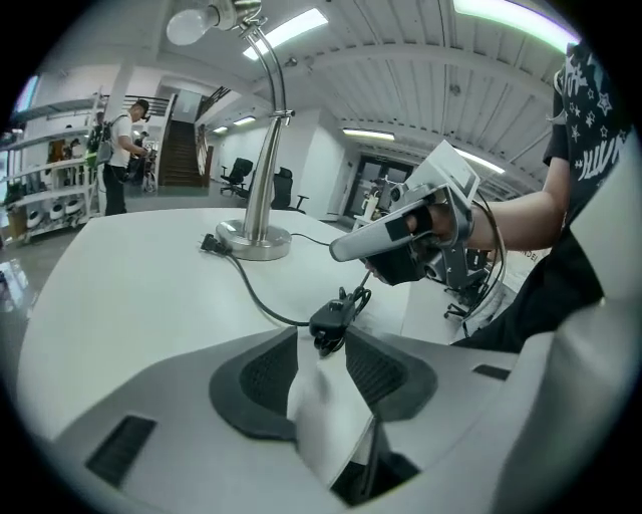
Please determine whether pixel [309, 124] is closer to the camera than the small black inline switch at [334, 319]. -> No
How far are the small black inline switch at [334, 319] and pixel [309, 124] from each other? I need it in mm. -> ~3916 millimeters
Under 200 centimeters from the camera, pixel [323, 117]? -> No
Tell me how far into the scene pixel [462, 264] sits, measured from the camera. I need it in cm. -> Roughly 12.8 centimeters.
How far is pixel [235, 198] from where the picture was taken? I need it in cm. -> Close to 320.3 centimeters.
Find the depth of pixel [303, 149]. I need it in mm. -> I'd say 2910 millimeters.
